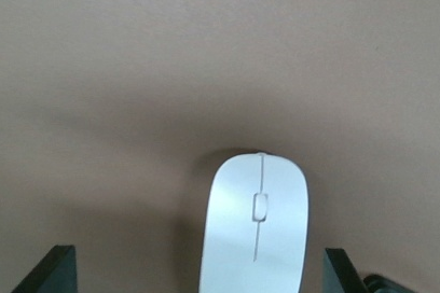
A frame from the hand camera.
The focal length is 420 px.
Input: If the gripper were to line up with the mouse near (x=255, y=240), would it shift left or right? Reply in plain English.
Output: From the hand's current position, the mouse near (x=255, y=240) is to the right.
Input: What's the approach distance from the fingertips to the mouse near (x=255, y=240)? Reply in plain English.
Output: The forward offset of the mouse near (x=255, y=240) from the gripper's fingertips along the gripper's axis is 6.6 cm.
